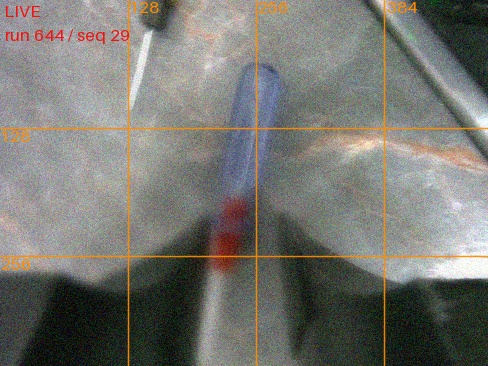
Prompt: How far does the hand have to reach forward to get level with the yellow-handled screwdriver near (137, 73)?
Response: Looks like 9.1 cm.

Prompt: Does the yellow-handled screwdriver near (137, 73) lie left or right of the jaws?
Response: Left, that's it.

